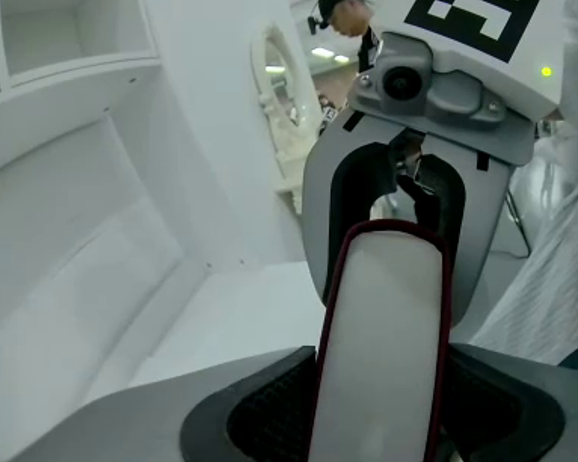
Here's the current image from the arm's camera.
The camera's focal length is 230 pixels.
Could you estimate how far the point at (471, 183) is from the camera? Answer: approximately 3.4in
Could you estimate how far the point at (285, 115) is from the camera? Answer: approximately 48.4in
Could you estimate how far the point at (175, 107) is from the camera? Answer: approximately 17.6in
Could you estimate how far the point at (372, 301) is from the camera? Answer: approximately 3.0in
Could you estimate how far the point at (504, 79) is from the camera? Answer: approximately 2.3in
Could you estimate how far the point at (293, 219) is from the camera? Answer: approximately 50.9in
